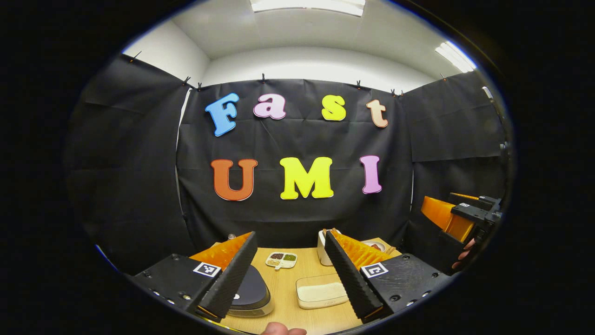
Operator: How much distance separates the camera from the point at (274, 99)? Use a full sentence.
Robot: Looking through the camera, the point at (274, 99) is about 92.0 cm away.
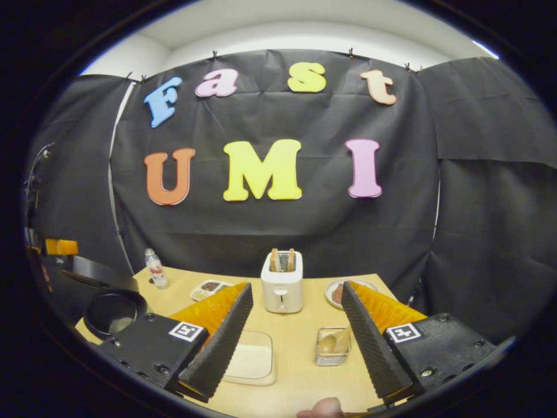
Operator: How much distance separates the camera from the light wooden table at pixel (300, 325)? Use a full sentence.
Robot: Looking through the camera, the light wooden table at pixel (300, 325) is about 44.4 cm away.
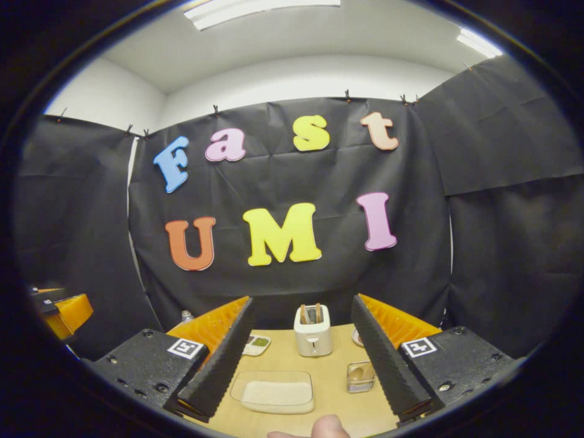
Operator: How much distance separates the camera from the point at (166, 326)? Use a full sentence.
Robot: Looking through the camera, the point at (166, 326) is about 83.9 cm away.
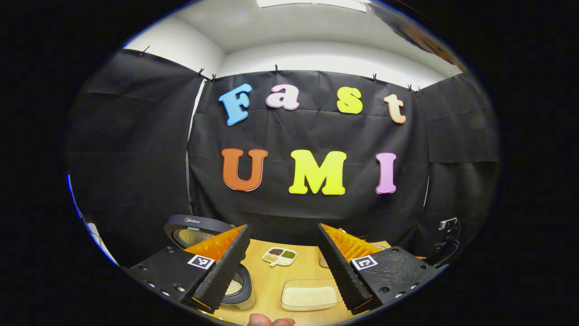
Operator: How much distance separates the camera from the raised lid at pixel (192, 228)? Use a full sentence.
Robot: Looking through the camera, the raised lid at pixel (192, 228) is about 23.9 cm away.
